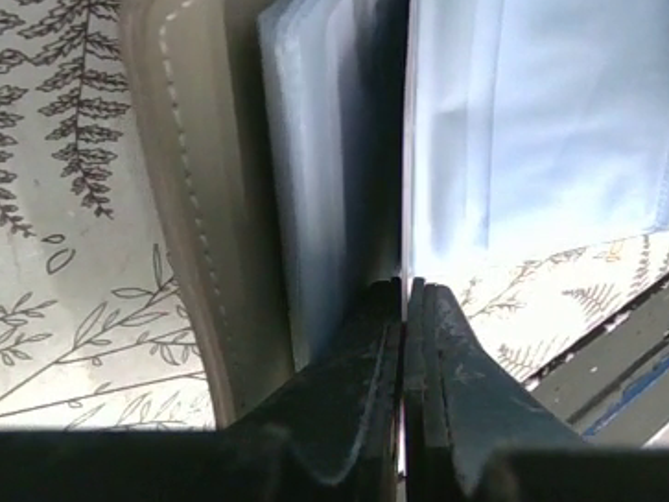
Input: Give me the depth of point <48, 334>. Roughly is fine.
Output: The depth is 14 centimeters.
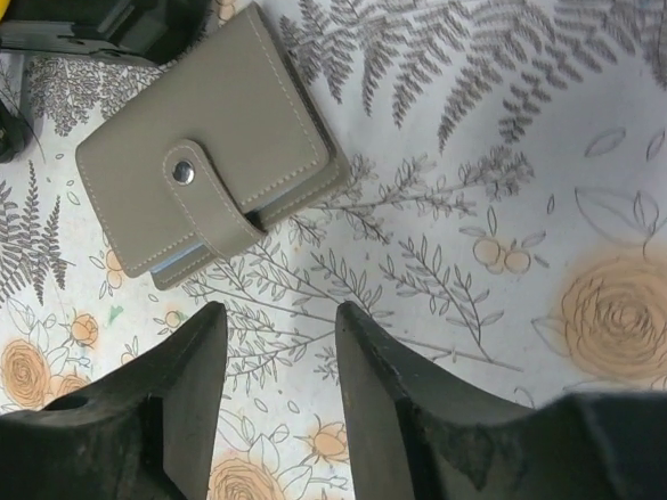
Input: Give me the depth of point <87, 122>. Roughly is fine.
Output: The depth is 23 centimeters.
